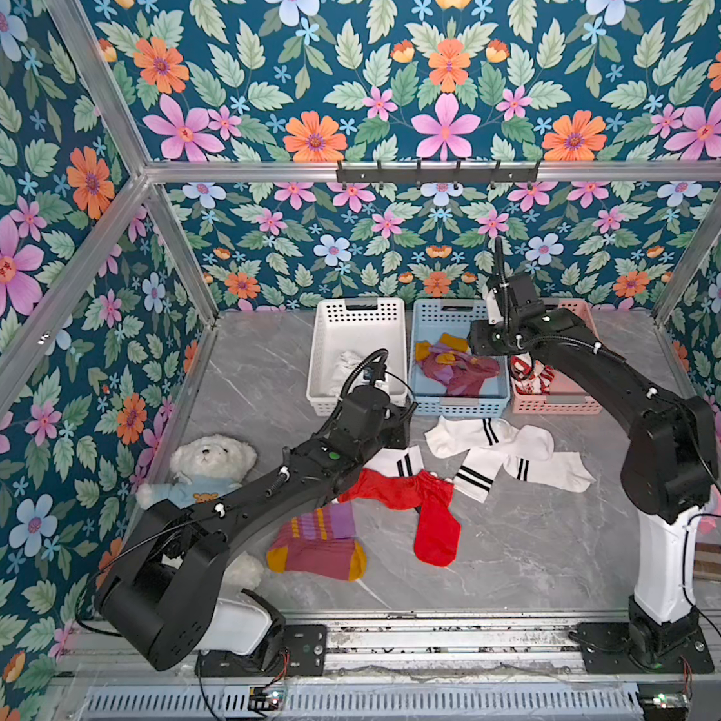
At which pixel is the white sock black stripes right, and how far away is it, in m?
(451, 436), 0.998 m
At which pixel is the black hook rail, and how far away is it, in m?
(418, 177), 0.935 m
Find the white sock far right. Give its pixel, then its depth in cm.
(534, 460), 96.6 cm
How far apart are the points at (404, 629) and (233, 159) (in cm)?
92.6
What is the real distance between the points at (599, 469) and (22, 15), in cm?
121.2
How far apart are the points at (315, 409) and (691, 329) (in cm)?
91.6
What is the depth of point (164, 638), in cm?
41.7
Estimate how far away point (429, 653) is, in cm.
75.9
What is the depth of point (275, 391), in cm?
107.9
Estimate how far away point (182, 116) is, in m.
0.875
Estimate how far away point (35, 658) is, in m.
0.705
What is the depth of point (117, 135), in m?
0.875
